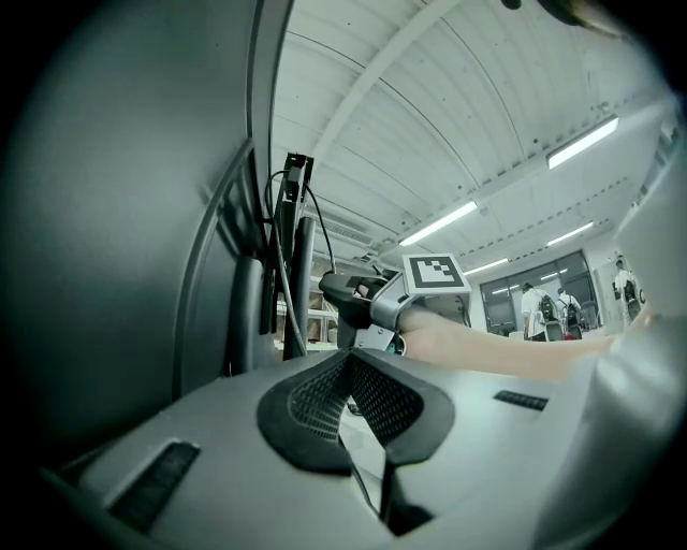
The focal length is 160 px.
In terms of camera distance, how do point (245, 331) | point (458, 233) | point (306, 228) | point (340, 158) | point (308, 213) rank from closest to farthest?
point (245, 331) < point (306, 228) < point (340, 158) < point (308, 213) < point (458, 233)

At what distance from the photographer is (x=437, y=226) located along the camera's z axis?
77.88 inches

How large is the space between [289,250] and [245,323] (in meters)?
0.170

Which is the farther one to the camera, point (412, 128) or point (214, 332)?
point (412, 128)

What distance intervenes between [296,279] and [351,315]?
212 mm

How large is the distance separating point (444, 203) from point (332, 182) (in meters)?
1.630

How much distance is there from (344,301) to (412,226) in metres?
2.784

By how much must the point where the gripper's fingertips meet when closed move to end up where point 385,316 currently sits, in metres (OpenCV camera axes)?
(0.030, -0.008, 0.046)

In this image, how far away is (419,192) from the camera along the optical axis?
1933 millimetres

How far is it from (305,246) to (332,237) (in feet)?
7.006

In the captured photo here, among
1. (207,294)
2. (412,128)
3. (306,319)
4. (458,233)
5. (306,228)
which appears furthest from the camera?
(458,233)

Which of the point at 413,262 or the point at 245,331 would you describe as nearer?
the point at 413,262

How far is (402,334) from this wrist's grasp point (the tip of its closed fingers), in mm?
71

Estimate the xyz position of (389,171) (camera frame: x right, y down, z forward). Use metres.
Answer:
(0.478, -1.158, 1.668)

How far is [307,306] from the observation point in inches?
14.54

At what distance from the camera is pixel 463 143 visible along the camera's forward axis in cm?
120.2

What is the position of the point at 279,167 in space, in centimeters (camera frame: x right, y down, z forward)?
(-78.0, -119.5, 158.4)

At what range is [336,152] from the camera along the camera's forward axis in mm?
1463

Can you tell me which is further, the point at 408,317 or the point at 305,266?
the point at 305,266

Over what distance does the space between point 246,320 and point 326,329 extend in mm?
2461

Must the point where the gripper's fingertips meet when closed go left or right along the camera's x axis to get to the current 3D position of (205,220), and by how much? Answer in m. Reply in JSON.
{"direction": "left", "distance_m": 0.142}

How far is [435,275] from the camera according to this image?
6.35 inches

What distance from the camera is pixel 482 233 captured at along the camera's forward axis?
264.1 cm

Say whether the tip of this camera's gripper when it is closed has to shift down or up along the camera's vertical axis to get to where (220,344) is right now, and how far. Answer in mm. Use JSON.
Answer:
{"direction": "down", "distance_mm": 39}

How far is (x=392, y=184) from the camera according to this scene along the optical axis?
1.846m

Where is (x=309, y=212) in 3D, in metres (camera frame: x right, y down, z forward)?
(-0.521, -0.811, 2.108)

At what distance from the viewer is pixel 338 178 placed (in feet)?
5.883
